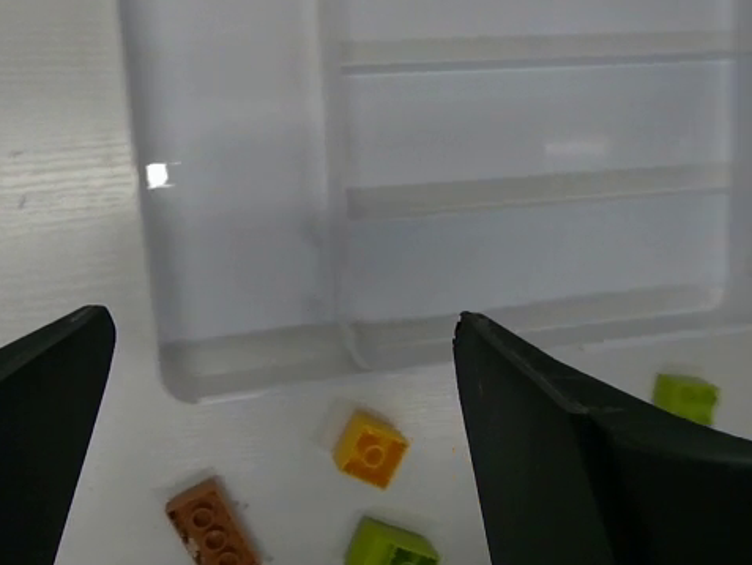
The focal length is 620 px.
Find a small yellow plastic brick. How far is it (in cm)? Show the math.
Location: (369, 453)
Edge pixels: (341, 435), (398, 463)
Size in pixels = √((398 − 341)² + (463 − 435)²) = 64 px
Physical size ≈ 3.6 cm
Distance from the camera = focal length × physical size ÷ size in pixels = 620 × 3.6 ÷ 64 = 34.9 cm
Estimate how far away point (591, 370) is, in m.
0.395
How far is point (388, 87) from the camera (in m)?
0.347
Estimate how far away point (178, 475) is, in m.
0.357
